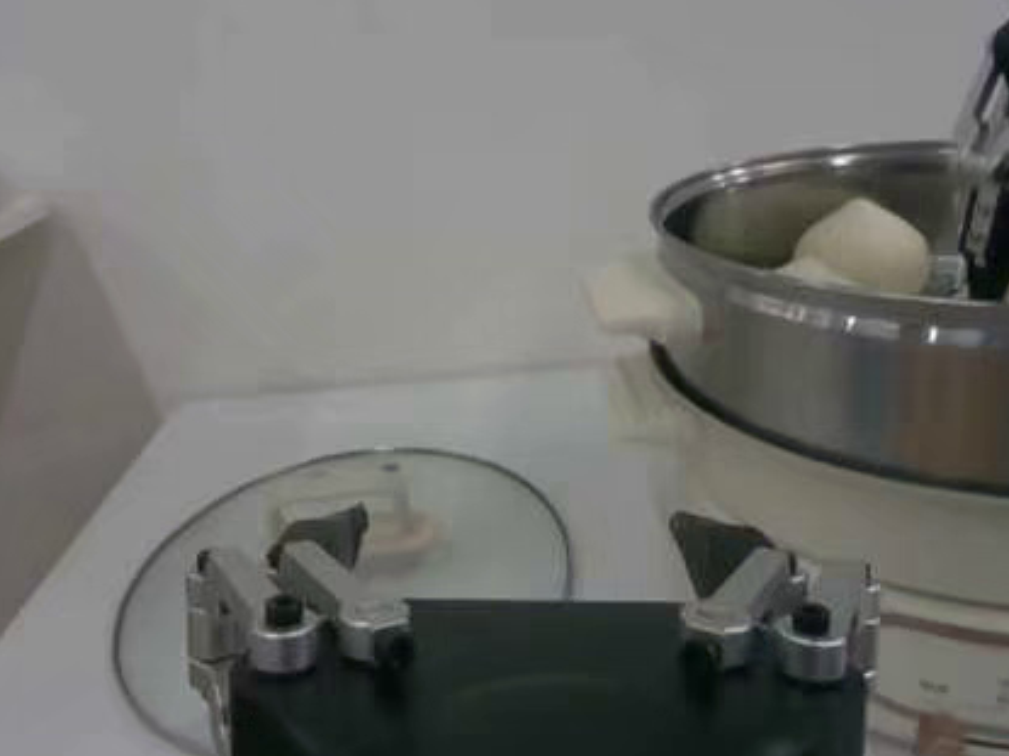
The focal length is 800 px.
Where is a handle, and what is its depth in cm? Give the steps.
Location: (645, 305)
Endpoints: (595, 313), (689, 290)
Size in the image = √((689 - 595)² + (313 - 290)²) = 97 px
Physical size ≈ 4.3 cm
Depth = focal length × physical size / size in the image = 800 × 4.3 / 97 = 35.5 cm
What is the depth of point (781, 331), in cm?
30.8
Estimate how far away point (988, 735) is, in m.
0.324
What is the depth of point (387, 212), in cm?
69.6
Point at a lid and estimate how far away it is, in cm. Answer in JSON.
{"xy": [468, 536], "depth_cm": 52.5}
